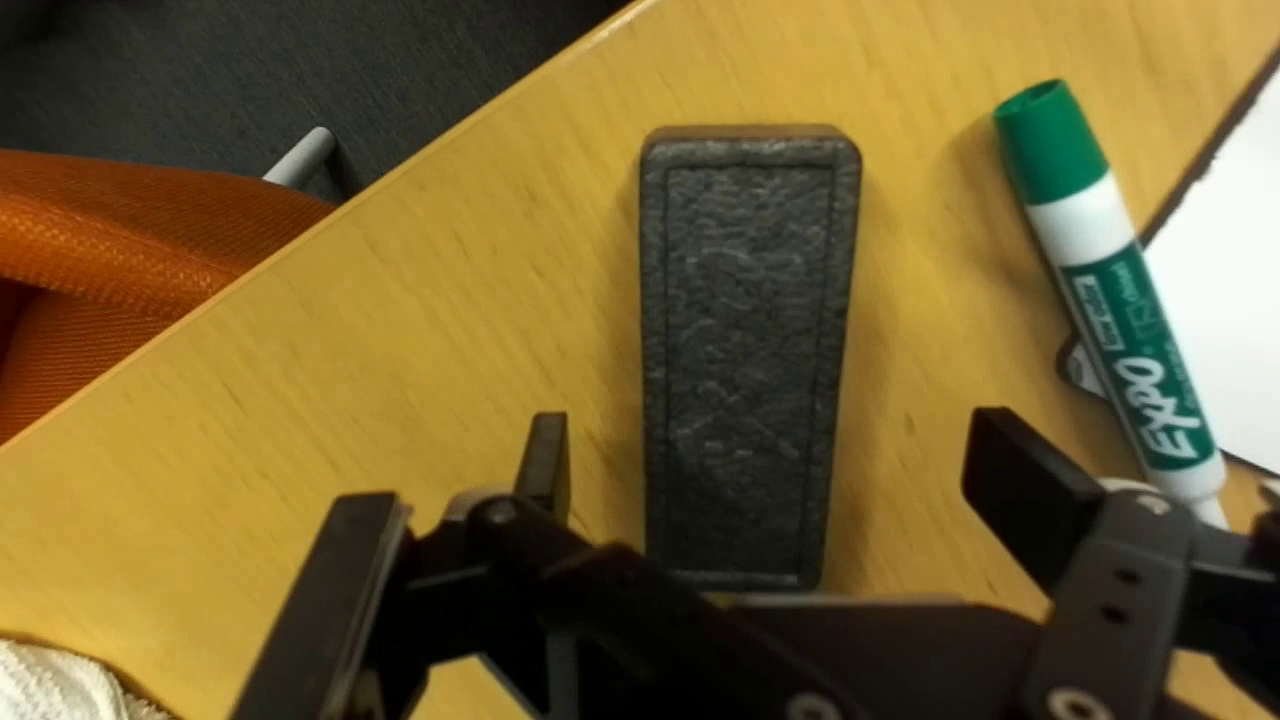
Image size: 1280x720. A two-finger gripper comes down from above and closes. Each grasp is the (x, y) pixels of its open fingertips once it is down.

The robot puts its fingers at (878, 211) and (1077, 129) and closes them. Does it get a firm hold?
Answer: No

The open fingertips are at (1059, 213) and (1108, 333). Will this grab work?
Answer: No

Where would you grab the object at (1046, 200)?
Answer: [[1020, 341], [1181, 268]]

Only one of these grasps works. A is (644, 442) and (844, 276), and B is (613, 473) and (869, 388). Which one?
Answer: B

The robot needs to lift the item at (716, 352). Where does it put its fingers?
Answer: [[607, 362], [875, 367]]

